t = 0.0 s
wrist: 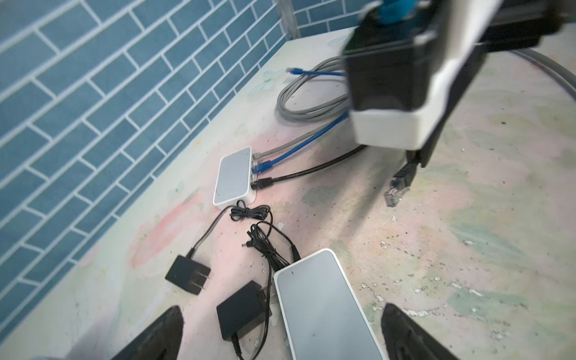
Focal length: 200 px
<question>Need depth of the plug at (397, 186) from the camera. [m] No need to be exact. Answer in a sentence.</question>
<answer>From the lens, the plug at (397, 186) is about 0.16 meters away.</answer>
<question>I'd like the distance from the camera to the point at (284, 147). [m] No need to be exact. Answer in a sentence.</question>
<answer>Measured from the camera, the point at (284, 147) is 0.37 meters away.</answer>
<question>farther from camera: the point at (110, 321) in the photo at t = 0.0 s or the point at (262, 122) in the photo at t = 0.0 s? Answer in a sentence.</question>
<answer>For the point at (110, 321) in the photo at t = 0.0 s versus the point at (262, 122) in the photo at t = 0.0 s, the deeper object is the point at (262, 122) in the photo at t = 0.0 s.</answer>
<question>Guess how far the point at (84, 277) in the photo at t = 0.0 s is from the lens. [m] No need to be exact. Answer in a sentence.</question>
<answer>The camera's distance to the point at (84, 277) in the photo at t = 0.0 s comes out to 0.41 meters.</answer>
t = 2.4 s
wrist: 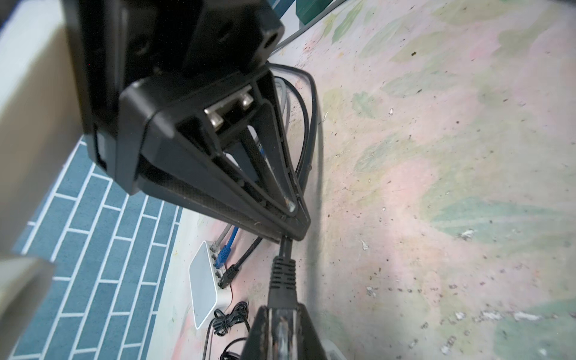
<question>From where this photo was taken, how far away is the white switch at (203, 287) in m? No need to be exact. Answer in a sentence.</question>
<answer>Measured from the camera, the white switch at (203, 287) is 0.30 meters away.</answer>
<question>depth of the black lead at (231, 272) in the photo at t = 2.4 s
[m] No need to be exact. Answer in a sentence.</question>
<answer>From the lens, the black lead at (231, 272) in the photo at t = 2.4 s is about 0.27 meters away.</answer>
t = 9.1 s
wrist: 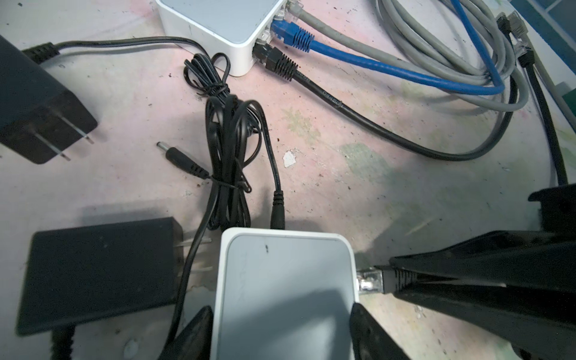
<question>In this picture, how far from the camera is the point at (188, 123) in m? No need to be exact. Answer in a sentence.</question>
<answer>The scene depth at the point at (188, 123) is 0.14 meters.</answer>
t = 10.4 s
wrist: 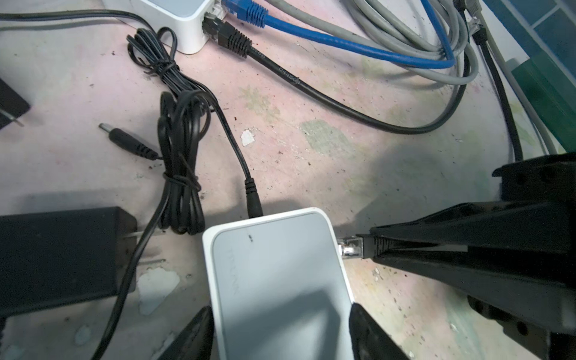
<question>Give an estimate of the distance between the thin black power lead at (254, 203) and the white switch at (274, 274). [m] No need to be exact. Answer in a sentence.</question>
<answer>A string stretched from the thin black power lead at (254, 203) to the white switch at (274, 274) would measure 0.04 meters.</answer>
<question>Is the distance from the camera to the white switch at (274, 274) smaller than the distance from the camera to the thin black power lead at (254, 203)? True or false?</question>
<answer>true</answer>
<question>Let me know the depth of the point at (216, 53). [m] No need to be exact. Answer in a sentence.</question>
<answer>Relative to the camera, the point at (216, 53) sits at a depth of 0.16 meters.</answer>
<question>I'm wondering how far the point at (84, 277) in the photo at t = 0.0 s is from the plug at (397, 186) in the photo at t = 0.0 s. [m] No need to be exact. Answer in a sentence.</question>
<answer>The Euclidean distance from the plug at (397, 186) in the photo at t = 0.0 s to the point at (84, 277) in the photo at t = 0.0 s measures 0.58 meters.</answer>
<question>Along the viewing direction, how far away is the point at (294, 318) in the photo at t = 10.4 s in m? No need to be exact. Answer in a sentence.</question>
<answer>From the lens, the point at (294, 318) in the photo at t = 10.4 s is about 0.09 meters away.</answer>
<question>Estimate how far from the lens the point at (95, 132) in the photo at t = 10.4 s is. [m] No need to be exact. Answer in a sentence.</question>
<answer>The estimated depth of the point at (95, 132) in the photo at t = 10.4 s from the camera is 0.12 meters.</answer>
